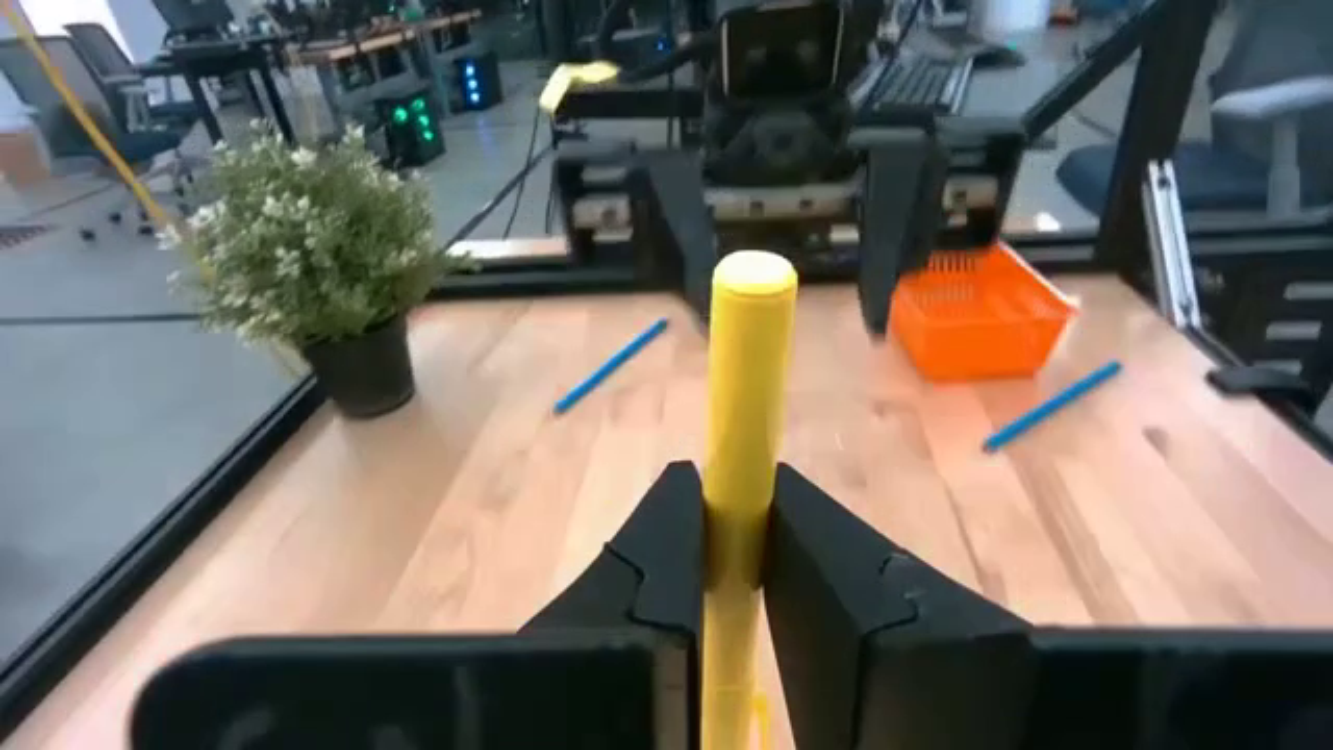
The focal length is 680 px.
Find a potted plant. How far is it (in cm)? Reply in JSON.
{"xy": [307, 246], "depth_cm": 44.1}
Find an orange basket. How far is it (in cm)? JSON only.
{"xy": [979, 340], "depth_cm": 50.1}
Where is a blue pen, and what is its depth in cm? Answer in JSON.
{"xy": [1104, 373], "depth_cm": 50.5}
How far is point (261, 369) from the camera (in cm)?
245.2
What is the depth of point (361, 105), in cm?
424.0
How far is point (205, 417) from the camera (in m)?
2.204
